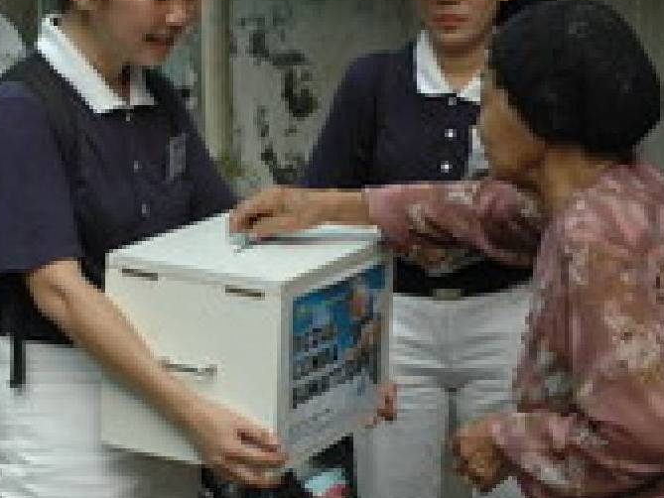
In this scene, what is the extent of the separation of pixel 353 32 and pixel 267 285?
4992 mm

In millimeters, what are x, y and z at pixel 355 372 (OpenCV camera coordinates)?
(41, 212, 2864)

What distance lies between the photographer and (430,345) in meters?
3.84

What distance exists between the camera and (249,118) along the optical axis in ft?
24.6

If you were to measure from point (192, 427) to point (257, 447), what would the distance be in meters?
0.11

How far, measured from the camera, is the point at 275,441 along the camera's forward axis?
100 inches

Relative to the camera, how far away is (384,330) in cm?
297

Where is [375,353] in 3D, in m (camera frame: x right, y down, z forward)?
(0.08, 0.19, 2.96)

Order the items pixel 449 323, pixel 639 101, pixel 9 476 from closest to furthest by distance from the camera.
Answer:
pixel 639 101
pixel 9 476
pixel 449 323

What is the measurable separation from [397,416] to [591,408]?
1586mm

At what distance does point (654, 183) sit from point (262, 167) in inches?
202

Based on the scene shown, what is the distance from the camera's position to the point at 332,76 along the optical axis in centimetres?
742

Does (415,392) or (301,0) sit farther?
(301,0)

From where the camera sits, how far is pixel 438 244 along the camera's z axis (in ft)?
10.2

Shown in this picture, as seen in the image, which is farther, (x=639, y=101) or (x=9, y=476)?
(x=9, y=476)

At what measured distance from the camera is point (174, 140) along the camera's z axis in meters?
2.99

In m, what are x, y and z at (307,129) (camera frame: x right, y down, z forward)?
(-0.11, -0.54, 7.53)

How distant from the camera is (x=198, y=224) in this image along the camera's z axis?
291 cm

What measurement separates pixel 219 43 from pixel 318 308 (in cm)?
488

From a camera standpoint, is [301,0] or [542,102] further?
[301,0]

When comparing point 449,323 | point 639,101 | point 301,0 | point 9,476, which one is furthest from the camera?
point 301,0

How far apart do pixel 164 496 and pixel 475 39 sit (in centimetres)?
141

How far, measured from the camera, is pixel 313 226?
3.02 meters
